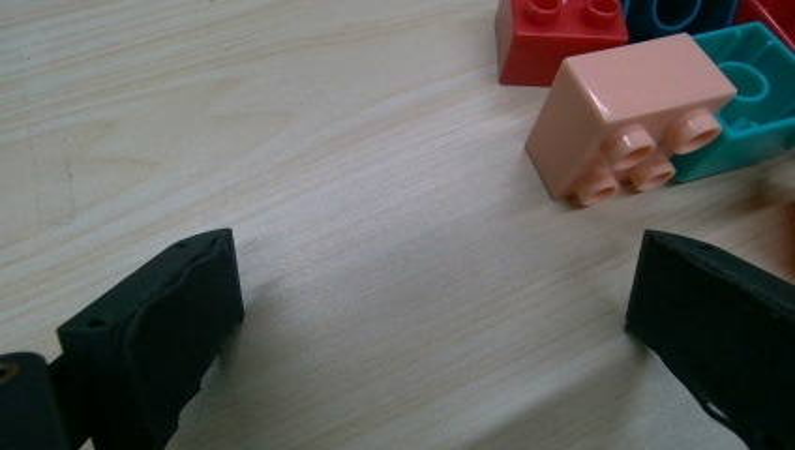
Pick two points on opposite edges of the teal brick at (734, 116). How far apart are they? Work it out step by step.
Physical size ≈ 3.7 cm
Edge pixels: (734, 27), (734, 169)
Apparent size = 169 - 27 = 142 px
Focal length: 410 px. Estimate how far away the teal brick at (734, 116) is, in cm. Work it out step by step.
Depth = focal length * physical size / apparent size = 410 * 3.7 / 142 = 10.7 cm
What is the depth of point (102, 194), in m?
0.113
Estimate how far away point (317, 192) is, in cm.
11.3
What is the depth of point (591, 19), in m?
0.112
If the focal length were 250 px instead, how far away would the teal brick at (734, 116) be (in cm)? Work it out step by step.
Depth = focal length * physical size / apparent size = 250 * 3.7 / 142 = 6.5 cm
